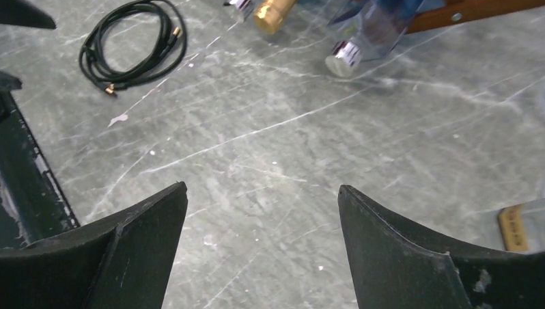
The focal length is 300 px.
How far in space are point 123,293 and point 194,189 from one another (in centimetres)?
29.8

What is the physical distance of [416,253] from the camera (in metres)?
0.07

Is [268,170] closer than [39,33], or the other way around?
[268,170]

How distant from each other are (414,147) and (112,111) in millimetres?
424

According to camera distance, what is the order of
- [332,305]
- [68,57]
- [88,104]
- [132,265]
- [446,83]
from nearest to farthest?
[132,265] → [332,305] → [446,83] → [88,104] → [68,57]

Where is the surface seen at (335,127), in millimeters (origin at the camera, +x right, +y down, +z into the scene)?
(80, -34, 377)

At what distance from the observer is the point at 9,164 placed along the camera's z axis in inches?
17.36

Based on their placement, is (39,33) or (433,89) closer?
(433,89)

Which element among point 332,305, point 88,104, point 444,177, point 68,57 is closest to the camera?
point 332,305

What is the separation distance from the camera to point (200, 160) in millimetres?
394

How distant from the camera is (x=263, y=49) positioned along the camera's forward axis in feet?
1.41

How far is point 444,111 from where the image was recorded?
36.1 cm

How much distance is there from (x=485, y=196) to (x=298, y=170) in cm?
21.0

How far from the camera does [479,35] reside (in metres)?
0.38

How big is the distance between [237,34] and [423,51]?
26.4 cm

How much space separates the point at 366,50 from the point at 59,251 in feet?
1.05

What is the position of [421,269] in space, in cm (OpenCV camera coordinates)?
(3.4, 2.6, 6.7)

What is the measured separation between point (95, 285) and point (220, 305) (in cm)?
29.4

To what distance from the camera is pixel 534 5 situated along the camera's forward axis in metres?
0.25

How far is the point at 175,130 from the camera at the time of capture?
0.41 meters

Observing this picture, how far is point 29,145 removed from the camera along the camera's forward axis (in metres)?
0.45

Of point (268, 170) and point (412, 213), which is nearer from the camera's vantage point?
point (412, 213)

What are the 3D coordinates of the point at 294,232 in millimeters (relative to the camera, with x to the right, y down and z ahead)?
(26, 91, 346)
